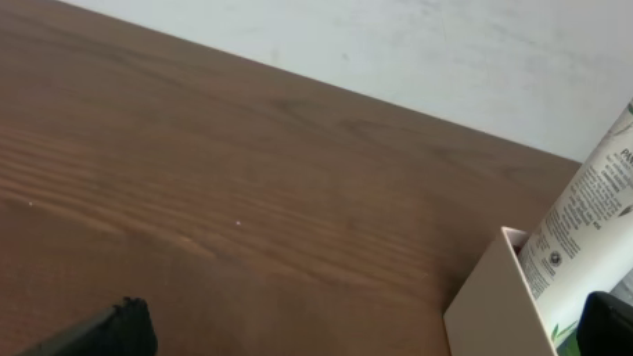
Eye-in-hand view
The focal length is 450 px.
<question>Does the spot at (69, 302) appear closer to the camera than the spot at (599, 353) in this picture? (yes/no)</question>
<answer>No</answer>
<question>So how far away from us is the spot at (316, 334) in this picture (inches)?</question>
<answer>11.6 in</answer>
<question>Of the spot at (553, 56) and the spot at (482, 335), which has the smaller depth?</question>
<answer>The spot at (482, 335)</answer>
<question>Is the spot at (15, 312) further away from the camera than the spot at (382, 94)? (yes/no)</question>
<answer>No</answer>
<question>Distance, the spot at (15, 312) to the spot at (553, 56) (inches)?</question>
<answer>24.1 in</answer>
